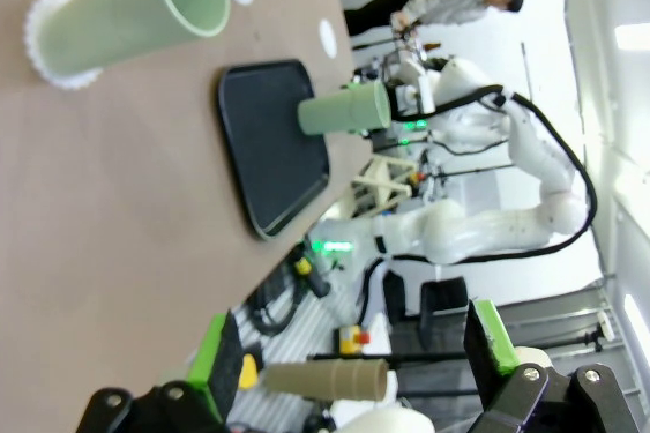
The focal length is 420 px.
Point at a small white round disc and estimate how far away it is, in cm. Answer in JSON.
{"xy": [326, 35], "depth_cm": 102.3}
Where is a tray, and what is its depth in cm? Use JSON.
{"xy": [271, 141], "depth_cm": 69.7}
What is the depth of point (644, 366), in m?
2.74
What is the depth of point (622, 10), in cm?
243.8
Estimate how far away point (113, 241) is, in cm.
36.9
